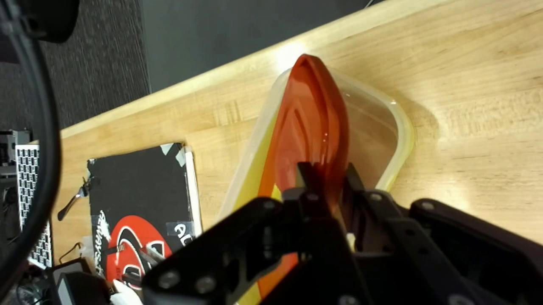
Prompt: Which one is less deep in the scene, the spot at pixel [80, 82] or the spot at pixel [376, 209]?
Response: the spot at pixel [376, 209]

Prompt: Guess how far the spot at pixel [474, 37] is from the lens. Roughly is fine. Spell it out.
Response: two hundred twenty-seven millimetres

Prompt: How distant is the spot at pixel [474, 37] from the spot at pixel [80, 82]? Roughly is fine. Spell it out.
Response: three thousand twenty-two millimetres

